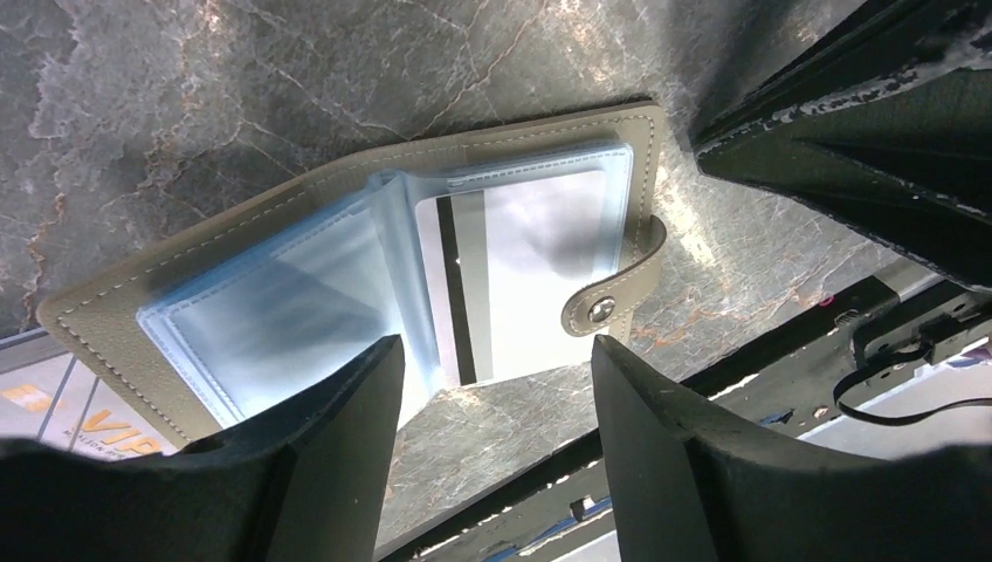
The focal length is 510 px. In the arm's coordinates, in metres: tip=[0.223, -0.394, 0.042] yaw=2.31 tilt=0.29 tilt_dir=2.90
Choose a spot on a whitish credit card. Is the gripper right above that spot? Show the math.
Whitish credit card: pixel (534, 265)
Where the gripper would land: (483, 303)
Error right in the picture ≈ 0.016 m
Error up in the picture ≈ 0.013 m
Picture right, in the arm's axes = (cos(yaw), sin(yaw)) = (cos(2.31), sin(2.31)) = (-0.674, 0.739)
Picture up, in the arm's axes = (-sin(yaw), cos(yaw)) = (-0.739, -0.674)
Move = error right * picture right + error up * picture up = 0.016 * (-0.674, 0.739) + 0.013 * (-0.739, -0.674) = (-0.020, 0.003) m
New position = tip + move = (0.223, -0.394) + (-0.020, 0.003) = (0.203, -0.391) m
Length of the move = sqrt((-0.020)^2 + 0.003^2) = 0.02022 m
Lined up (within 0.02 m)? 0.02022 >= 0.02, so no
